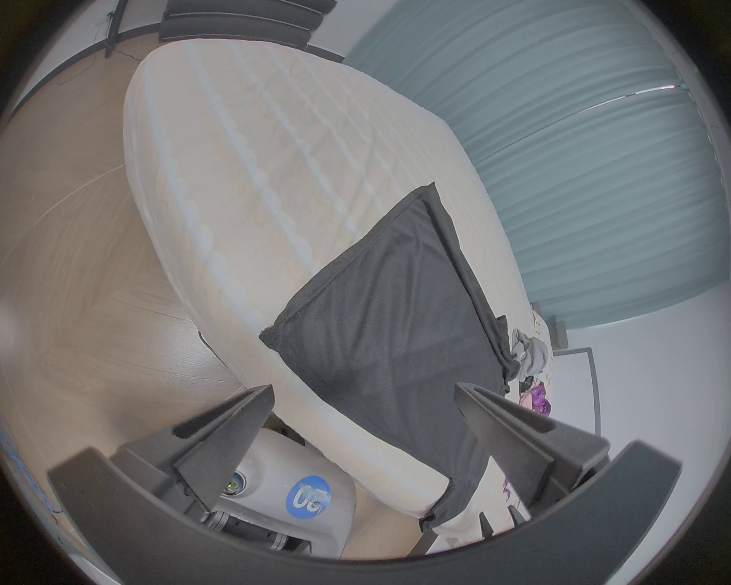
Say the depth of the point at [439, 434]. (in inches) Around 9.8 in.
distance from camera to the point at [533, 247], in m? Around 1.268 m.
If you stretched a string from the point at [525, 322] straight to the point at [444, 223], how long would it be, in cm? Around 98.2 cm.
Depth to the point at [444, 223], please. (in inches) Around 14.6 in.
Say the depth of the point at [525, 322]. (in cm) Around 92.4 cm.
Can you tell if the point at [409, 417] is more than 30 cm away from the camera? No.
